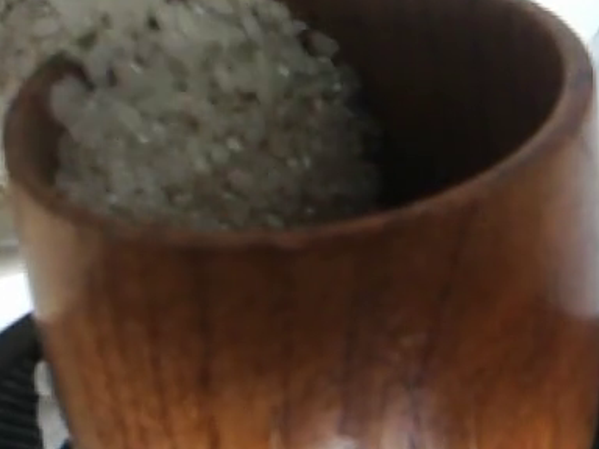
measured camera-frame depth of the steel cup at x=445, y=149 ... no steel cup in this image
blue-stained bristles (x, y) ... not visible
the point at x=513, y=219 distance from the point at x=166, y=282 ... 0.03 meters
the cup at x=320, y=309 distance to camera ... 0.07 meters
